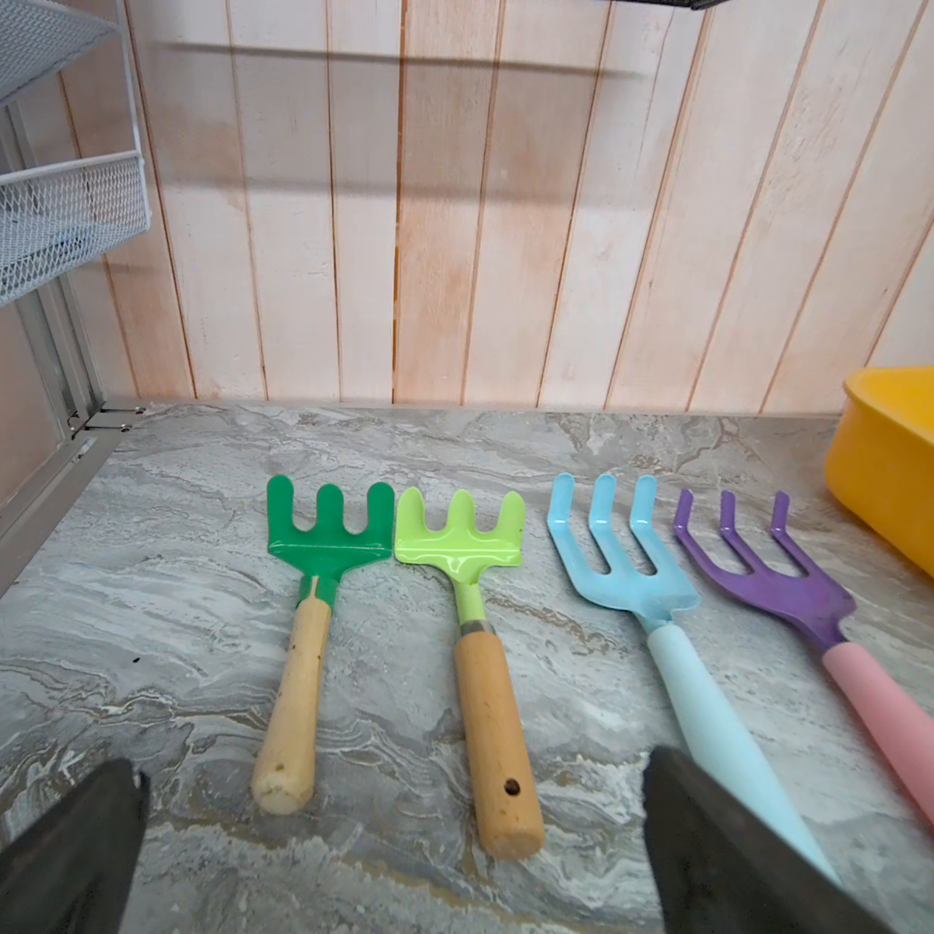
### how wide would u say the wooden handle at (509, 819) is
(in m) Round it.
Approximately 0.02 metres.

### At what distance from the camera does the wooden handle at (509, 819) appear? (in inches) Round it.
That's 7 inches.

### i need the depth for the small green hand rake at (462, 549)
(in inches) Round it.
Around 11 inches.

